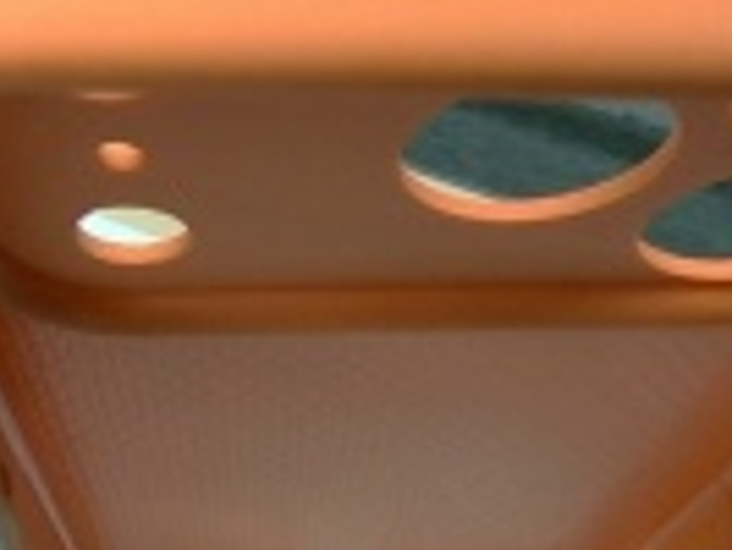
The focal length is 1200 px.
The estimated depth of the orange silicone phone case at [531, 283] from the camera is 3 inches.
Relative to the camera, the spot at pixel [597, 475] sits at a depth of 4 inches.
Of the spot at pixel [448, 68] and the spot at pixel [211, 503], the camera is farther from the spot at pixel [211, 503].
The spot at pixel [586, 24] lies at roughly 2 inches from the camera.
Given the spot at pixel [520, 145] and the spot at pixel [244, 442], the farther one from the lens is the spot at pixel [520, 145].
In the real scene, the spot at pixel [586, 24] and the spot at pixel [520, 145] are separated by 55 inches, point to point.
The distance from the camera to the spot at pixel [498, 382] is 3 inches.
